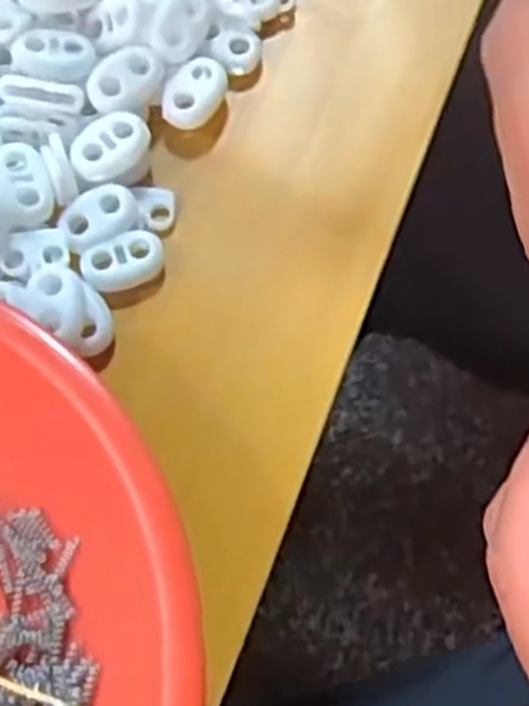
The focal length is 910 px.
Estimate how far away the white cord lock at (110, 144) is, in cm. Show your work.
Edge pixels: (69, 147), (151, 147)
Actual size ≈ 2.2 cm
Size in the image = 151 − 69 = 82 px
Distance from the camera = focal length × actual size / size in the image = 910 × 2.2 / 82 = 24.4 cm
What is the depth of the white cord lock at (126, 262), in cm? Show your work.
Edge pixels: (83, 278), (162, 242)
Actual size ≈ 2.3 cm
Size in the image = √((162 − 83)² + (278 − 242)²) = 87 px
Distance from the camera = focal length × actual size / size in the image = 910 × 2.3 / 87 = 24.1 cm
